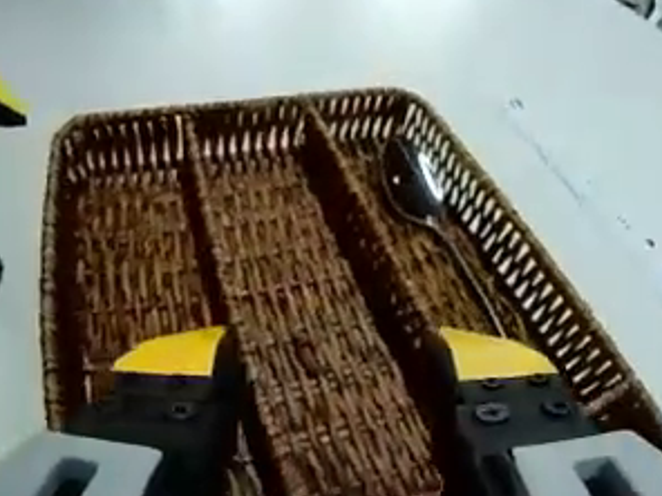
Q: Report the depth difference of the point at <600, 195> with respect to the point at <560, 405>.
A: By about 0.156 meters.
Q: How far apart are the point at <560, 405> and the point at <600, 195> in real space, point to point?
A: About 0.198 meters.
Q: How far is the point at <197, 356> from me, looking through this camera?
A: Its depth is about 0.105 meters.
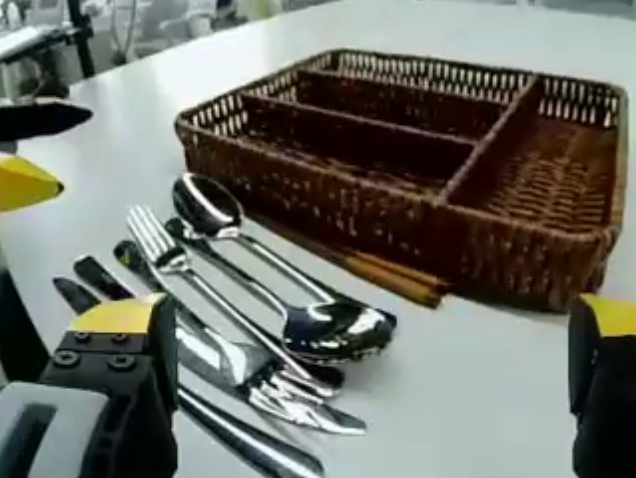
Q: How far apart are the point at <459, 236> and the point at <26, 239> in real space, point to point?
A: About 0.341 meters.
Q: How far is the point at <459, 236> from me, looking through this camera?
A: Its depth is about 0.212 meters.
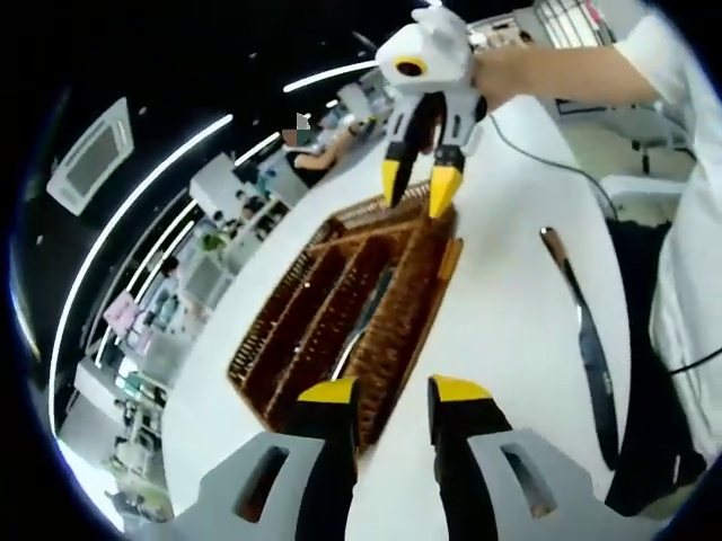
Q: How far apart are the point at <369, 224> and the point at <397, 174> in real space, point to point?
A: About 0.215 meters.
Q: How far is the point at <288, 396> from me, looking through this camera?
A: Its depth is about 0.200 meters.
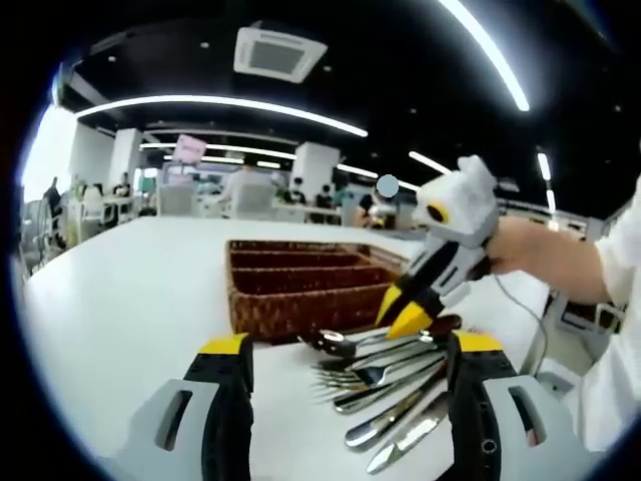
Q: How far apart are the point at <264, 262> and the point at <295, 65> in real space, point to point?
A: About 2.452 meters.
Q: How far is the point at <284, 334> from me, looking through this camera?
A: Its depth is about 0.201 meters.
